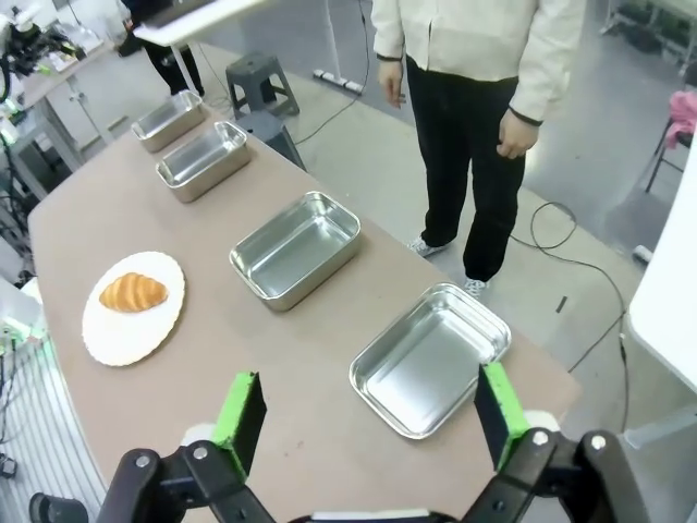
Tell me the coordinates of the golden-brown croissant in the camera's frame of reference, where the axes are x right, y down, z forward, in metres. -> (-0.363, 0.041, 0.596)
